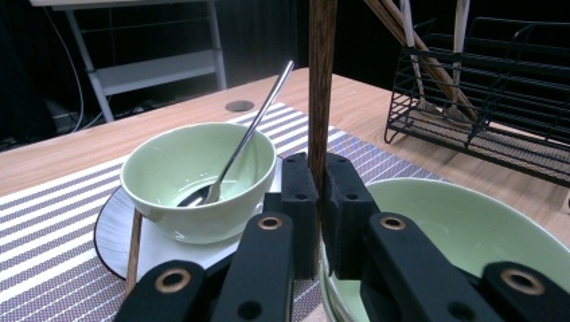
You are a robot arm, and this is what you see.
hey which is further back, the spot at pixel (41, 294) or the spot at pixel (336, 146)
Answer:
The spot at pixel (336, 146).
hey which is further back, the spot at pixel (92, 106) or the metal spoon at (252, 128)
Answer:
The spot at pixel (92, 106).
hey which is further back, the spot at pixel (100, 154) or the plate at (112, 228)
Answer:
The spot at pixel (100, 154).
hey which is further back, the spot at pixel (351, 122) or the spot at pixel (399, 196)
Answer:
The spot at pixel (351, 122).
